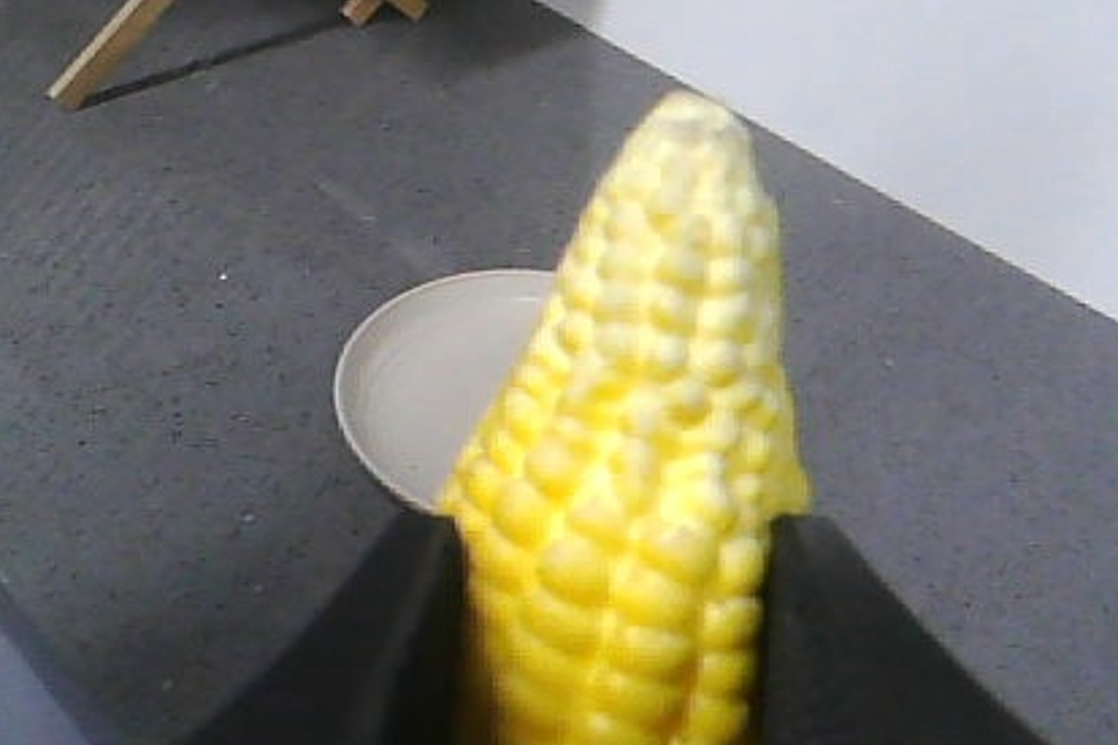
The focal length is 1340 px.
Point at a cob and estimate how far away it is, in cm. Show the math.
Position in the image: (626, 472)
Edge pixels: (462, 526), (764, 547)
Apparent span = sqrt((764 - 462)**2 + (547 - 526)**2) = 303 px
Physical span ~ 2.5 cm
Depth = focal length * physical span / apparent span = 1340 * 2.5 / 303 = 11.1 cm
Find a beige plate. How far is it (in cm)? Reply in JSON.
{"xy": [420, 369], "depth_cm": 74.9}
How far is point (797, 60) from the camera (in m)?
1.011
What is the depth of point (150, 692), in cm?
57.5
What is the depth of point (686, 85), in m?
1.098
